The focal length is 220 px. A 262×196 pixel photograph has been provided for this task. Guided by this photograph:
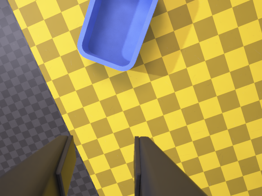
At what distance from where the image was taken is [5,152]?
1.129 meters

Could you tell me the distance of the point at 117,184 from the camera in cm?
42.3

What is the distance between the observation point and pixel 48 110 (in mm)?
1069

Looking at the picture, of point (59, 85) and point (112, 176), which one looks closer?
point (59, 85)

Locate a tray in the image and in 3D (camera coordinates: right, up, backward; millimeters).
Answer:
(115,31), at (-25, 109, -362)

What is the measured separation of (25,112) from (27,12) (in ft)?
2.691

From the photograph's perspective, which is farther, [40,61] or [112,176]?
[112,176]

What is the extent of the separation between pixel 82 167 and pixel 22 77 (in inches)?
20.87

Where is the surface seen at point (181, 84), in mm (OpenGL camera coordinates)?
(87, 23, -377)

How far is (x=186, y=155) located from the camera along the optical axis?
1.322 ft

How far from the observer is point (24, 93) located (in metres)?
1.058

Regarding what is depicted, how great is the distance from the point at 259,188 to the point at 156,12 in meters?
0.367

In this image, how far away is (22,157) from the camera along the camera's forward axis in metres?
1.129

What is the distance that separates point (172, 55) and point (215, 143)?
176 mm

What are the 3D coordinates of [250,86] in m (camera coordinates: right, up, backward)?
(0.201, 0.020, -0.371)

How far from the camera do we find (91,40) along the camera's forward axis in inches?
14.44

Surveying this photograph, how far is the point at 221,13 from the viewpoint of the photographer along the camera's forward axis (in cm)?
35.0

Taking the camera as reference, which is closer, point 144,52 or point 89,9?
point 89,9
